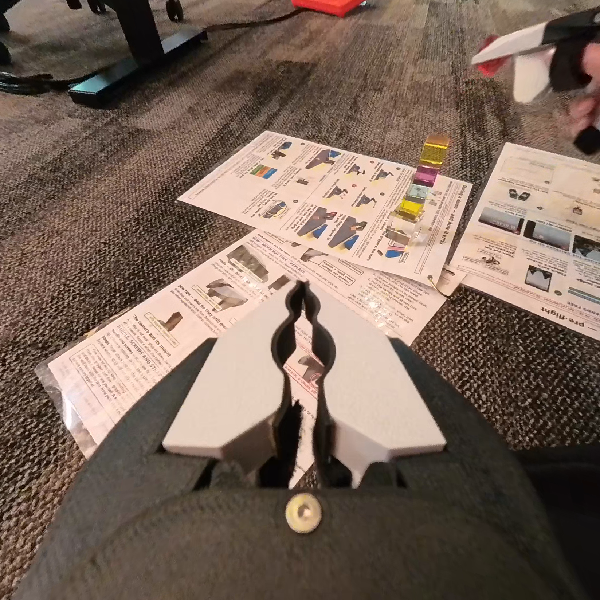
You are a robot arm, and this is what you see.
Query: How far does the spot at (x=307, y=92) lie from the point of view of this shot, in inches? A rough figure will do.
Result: around 31 inches
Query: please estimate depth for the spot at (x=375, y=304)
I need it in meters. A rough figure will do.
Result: around 0.37 meters
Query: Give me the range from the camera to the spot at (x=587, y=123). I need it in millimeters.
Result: around 282 millimeters
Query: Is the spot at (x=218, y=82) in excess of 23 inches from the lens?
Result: yes
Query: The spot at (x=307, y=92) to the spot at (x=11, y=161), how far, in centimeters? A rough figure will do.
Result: around 66 centimeters
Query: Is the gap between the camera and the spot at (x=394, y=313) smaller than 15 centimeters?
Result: no
